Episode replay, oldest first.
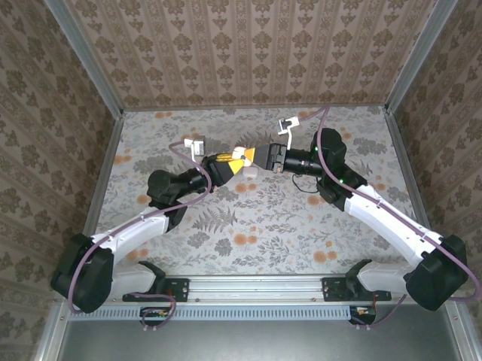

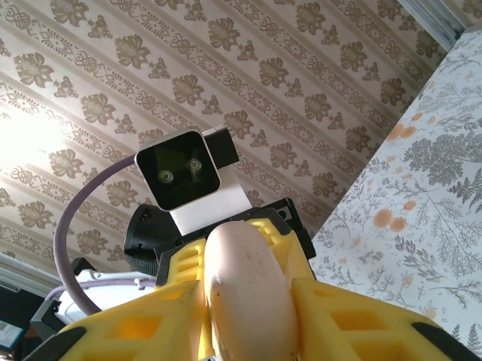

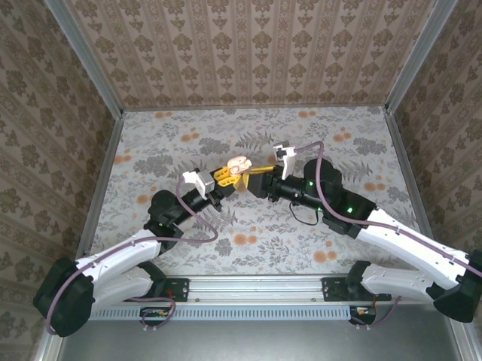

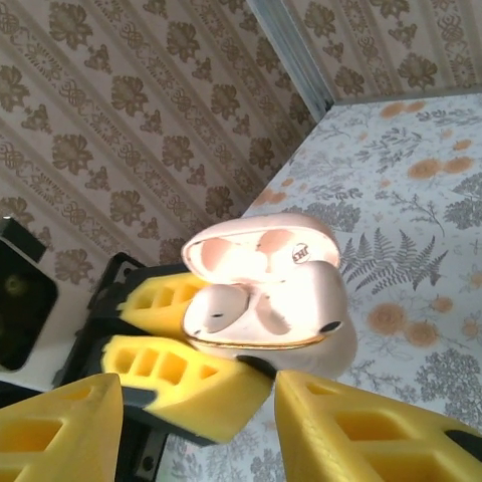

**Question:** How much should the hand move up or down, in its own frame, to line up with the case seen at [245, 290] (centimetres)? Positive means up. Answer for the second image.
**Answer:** 1.2

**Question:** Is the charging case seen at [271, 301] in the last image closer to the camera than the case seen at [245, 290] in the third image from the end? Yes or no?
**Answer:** no

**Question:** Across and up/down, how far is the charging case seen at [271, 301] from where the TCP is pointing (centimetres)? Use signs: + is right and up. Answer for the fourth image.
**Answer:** [2.3, 0.4]

